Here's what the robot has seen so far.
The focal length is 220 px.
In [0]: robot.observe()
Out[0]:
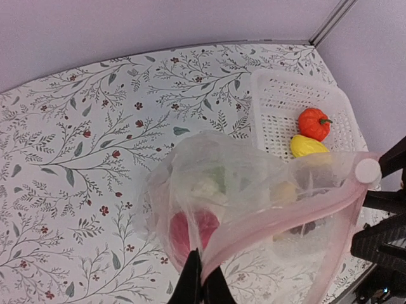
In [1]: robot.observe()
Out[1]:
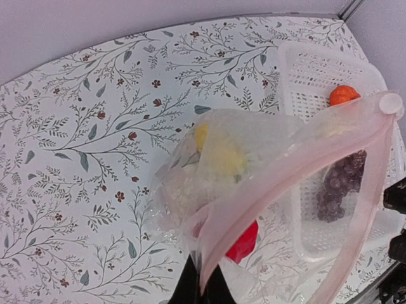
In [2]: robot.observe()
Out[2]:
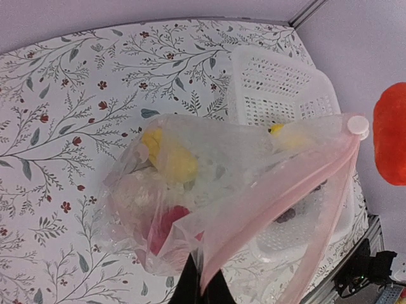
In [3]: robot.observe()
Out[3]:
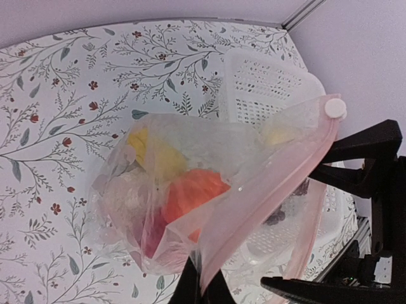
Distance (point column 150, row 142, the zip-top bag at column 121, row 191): 0.09 metres
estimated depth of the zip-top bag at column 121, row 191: 0.30 metres
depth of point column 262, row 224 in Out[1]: 0.35 metres
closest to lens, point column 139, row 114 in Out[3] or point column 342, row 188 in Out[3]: point column 342, row 188 in Out[3]
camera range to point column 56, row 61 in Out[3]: 0.31 metres
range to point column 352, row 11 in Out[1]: 0.48 metres
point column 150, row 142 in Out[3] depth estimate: 0.33 metres
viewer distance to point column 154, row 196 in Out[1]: 0.34 metres
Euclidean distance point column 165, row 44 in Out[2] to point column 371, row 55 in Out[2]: 0.57 metres
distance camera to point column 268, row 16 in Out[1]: 0.46 metres
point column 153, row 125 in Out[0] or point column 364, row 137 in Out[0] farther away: point column 364, row 137 in Out[0]
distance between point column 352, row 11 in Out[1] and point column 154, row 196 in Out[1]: 0.78 metres
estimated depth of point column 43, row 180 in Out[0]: 0.33 metres
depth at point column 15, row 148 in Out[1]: 0.33 metres
